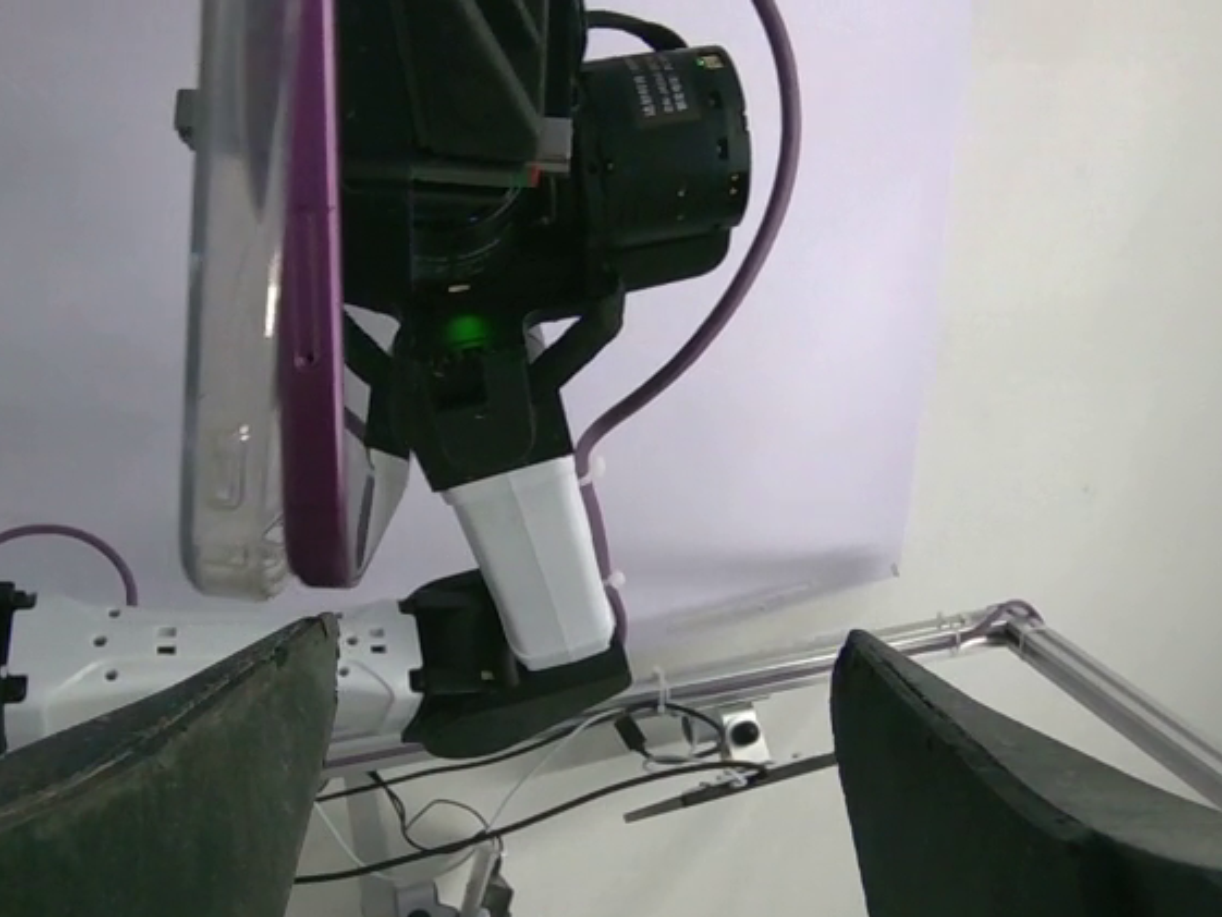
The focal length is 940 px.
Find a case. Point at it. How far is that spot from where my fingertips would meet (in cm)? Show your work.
Where the fingertips would meet: at (582, 639), depth ~ 14.9 cm
Case: at (227, 327), depth ~ 11.4 cm
Forward = object depth - fingertip depth = 11.4 - 14.9 = -3.5 cm
Right of the fingertips ~ -4.2 cm
Down from the fingertips ~ -4.2 cm
Straight-line distance = sqrt(forward**2 + right**2 + down**2) = sqrt((-3.5)**2 + (-4.2)**2 + (-4.2)**2) = 6.9 cm
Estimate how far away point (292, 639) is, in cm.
13.0
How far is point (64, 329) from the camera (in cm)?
65.7
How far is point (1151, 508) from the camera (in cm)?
114.0
